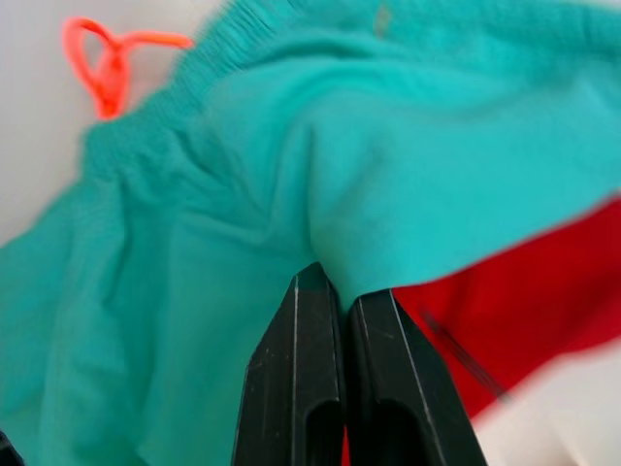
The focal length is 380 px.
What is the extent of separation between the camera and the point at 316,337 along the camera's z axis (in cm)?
6.5

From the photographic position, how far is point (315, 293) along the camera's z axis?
0.237ft

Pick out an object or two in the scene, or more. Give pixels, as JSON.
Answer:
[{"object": "t-shirt", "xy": [529, 292]}]

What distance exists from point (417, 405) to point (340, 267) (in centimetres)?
2.9

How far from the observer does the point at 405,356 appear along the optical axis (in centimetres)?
6.3

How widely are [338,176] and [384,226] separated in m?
0.02

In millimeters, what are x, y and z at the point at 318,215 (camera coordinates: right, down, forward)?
(2, -3, 84)

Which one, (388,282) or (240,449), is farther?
(388,282)

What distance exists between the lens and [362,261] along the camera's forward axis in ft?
0.25

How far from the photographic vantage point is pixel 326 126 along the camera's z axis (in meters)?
0.10

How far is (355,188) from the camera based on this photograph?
84 millimetres

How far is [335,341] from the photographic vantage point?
0.214 feet

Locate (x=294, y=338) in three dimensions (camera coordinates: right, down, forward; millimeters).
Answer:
(-3, 18, 65)

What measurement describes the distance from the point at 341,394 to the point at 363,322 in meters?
0.01

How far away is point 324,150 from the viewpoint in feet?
0.30
